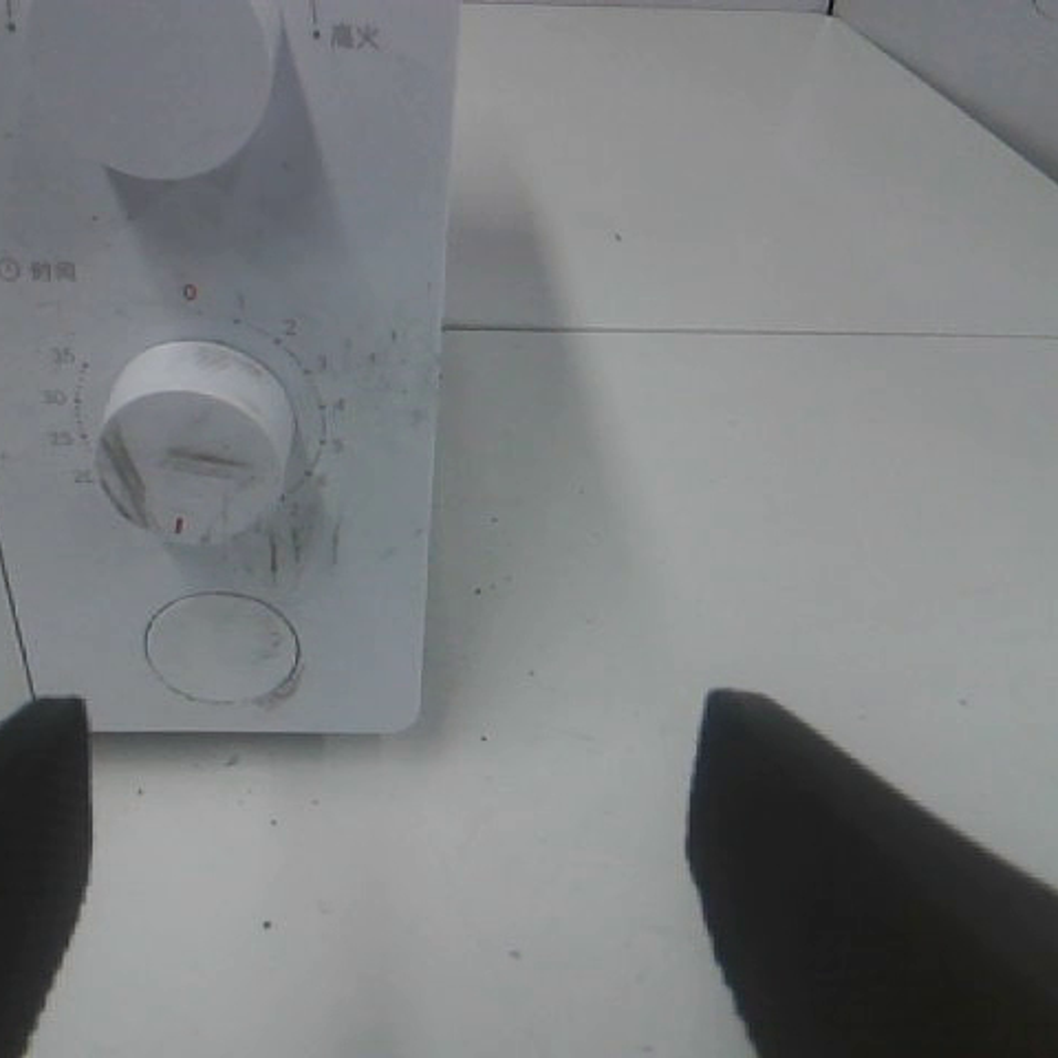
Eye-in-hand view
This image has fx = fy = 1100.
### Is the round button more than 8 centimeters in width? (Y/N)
N

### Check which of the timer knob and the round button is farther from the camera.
round button

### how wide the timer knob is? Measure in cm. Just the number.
3.5

